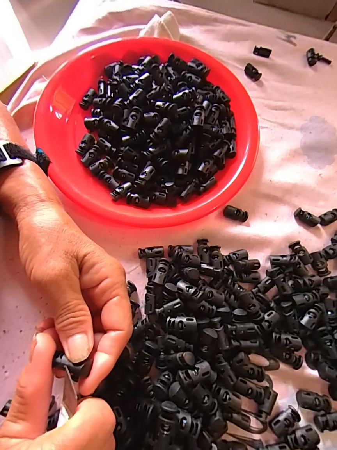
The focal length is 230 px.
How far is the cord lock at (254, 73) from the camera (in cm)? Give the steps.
Edges: (244, 66), (259, 79)
Physical size ≈ 3.0 cm
Size in pixels = √((259 − 244)² + (79 − 66)²) = 20 px
Distance from the camera = focal length × physical size ÷ size in pixels = 230 × 3.0 ÷ 20 = 34.5 cm
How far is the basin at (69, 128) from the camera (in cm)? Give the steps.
Edges: (33, 132), (259, 132)
Physical size ≈ 26.7 cm
Size in pixels = 259 − 33 = 226 px
Distance from the camera = focal length × physical size ÷ size in pixels = 230 × 26.7 ÷ 226 = 27.2 cm
